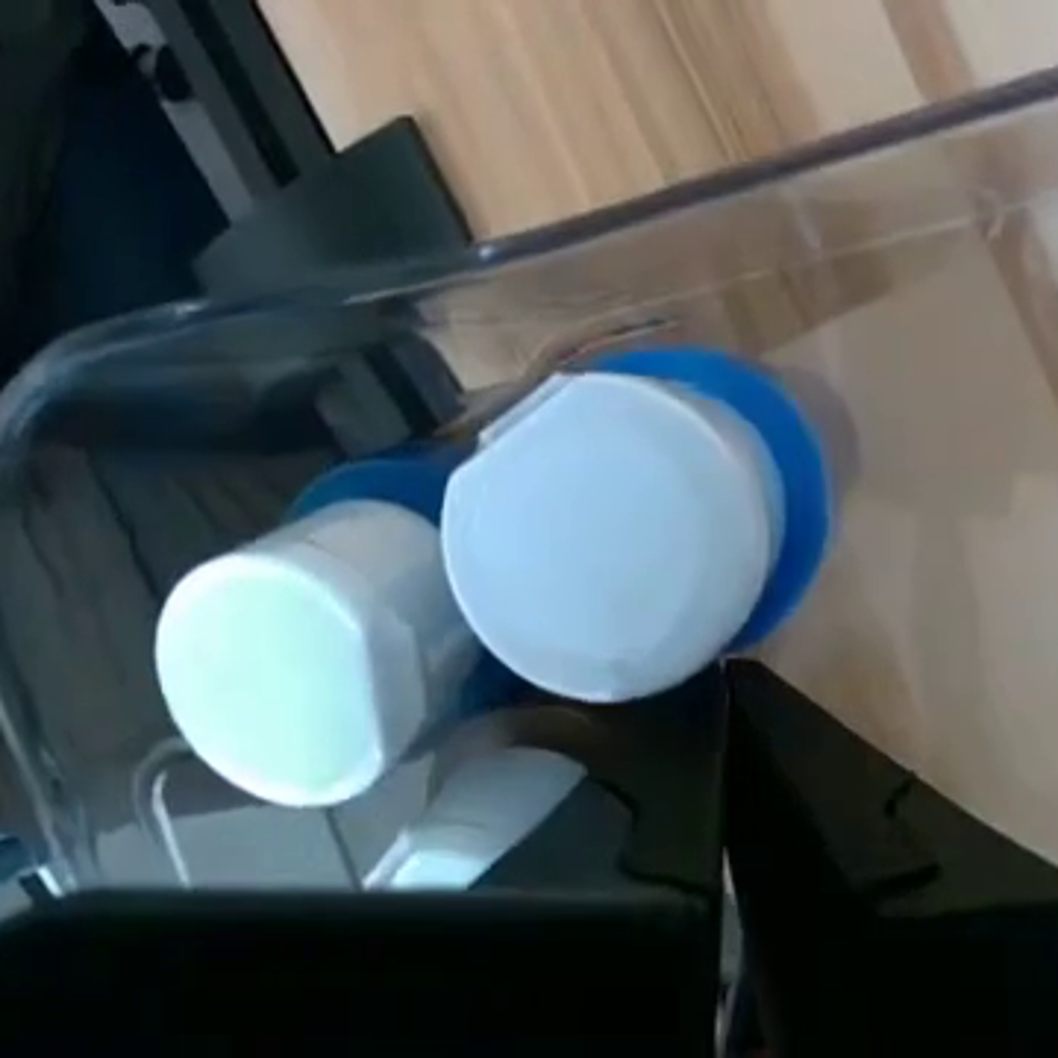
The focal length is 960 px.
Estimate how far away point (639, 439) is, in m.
0.08
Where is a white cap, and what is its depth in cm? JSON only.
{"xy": [615, 495], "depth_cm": 8.4}
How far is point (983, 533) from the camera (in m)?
0.17
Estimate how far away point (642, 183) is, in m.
0.17
